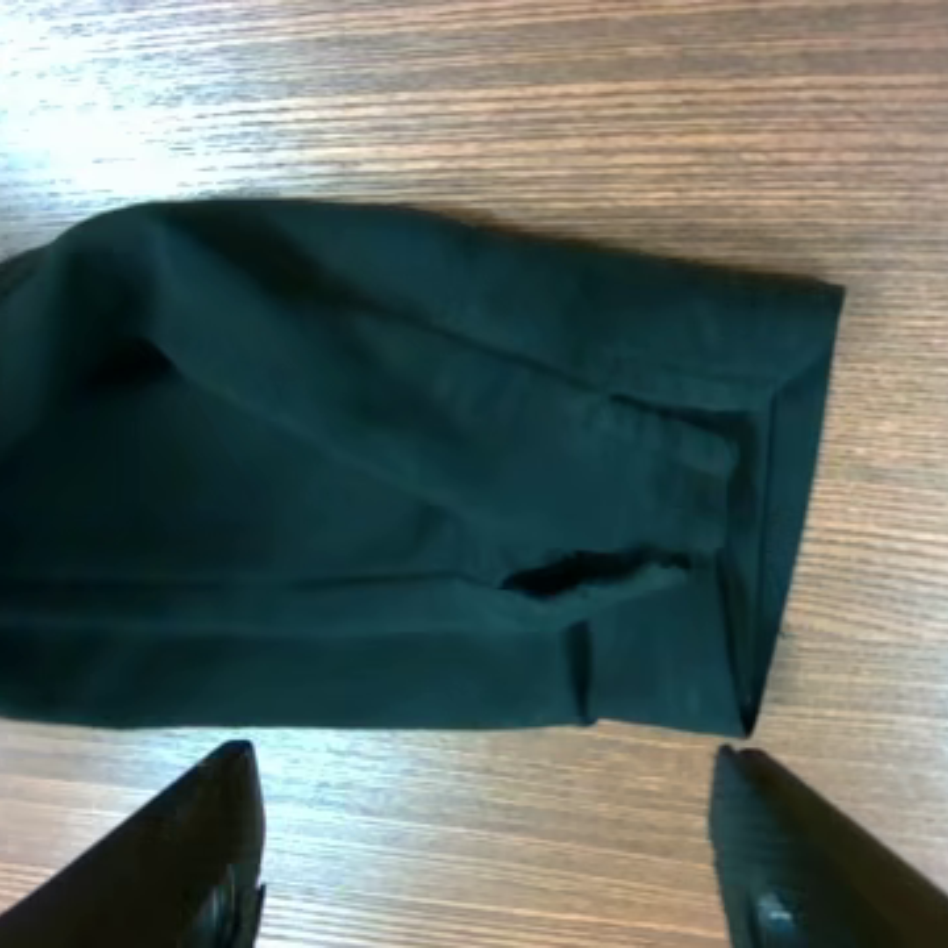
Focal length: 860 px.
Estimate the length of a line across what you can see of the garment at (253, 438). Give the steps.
Physical size ≈ 16.3 cm
Edge pixels: (245, 200), (263, 724)
Apparent size = √((263 − 245)² + (724 − 200)²) = 524 px
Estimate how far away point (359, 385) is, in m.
0.214
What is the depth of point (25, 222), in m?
0.245
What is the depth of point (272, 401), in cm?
21.9
